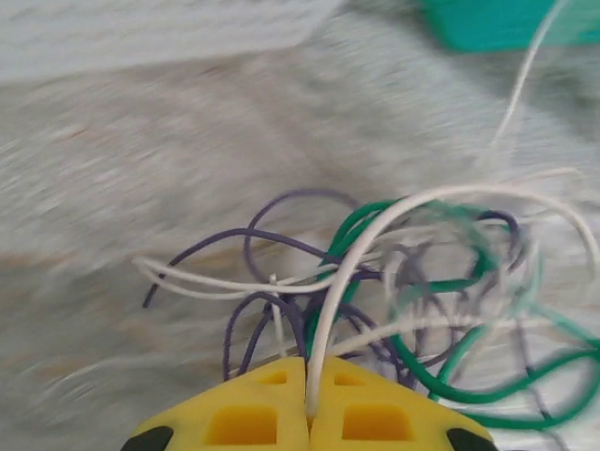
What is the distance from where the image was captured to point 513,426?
0.557 ft

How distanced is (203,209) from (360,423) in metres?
0.11

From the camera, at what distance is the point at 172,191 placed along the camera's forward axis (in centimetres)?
16.5

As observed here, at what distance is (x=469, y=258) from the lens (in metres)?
0.19

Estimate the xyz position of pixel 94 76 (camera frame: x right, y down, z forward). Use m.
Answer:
(-0.083, -0.060, 0.173)

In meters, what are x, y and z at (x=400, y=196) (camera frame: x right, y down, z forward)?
(0.044, -0.013, 0.191)

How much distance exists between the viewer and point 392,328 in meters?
0.16

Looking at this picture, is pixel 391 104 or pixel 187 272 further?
pixel 391 104

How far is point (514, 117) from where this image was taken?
227 millimetres

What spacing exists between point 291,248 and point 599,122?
20.1 cm

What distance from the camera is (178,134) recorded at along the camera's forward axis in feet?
0.57

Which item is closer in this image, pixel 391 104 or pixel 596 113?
pixel 391 104

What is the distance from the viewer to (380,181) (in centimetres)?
19.1

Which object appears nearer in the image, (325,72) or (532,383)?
(532,383)

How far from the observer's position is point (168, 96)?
0.584 feet

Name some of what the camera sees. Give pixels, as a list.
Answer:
- white strand (408,199)

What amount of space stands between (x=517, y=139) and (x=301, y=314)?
0.15 metres

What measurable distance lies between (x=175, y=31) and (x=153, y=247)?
76 mm
